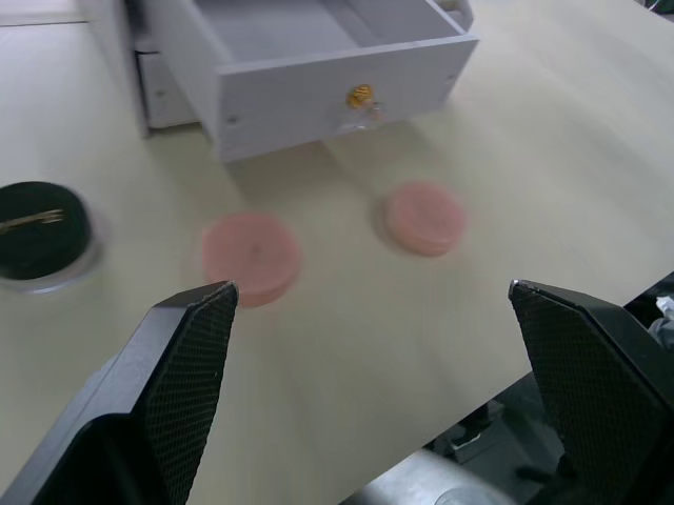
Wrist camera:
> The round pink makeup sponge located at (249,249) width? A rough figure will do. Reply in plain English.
Just about 53 mm.
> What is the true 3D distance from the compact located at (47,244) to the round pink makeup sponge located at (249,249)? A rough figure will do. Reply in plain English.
approx 96 mm
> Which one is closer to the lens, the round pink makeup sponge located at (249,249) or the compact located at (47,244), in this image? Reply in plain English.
The compact, I think.
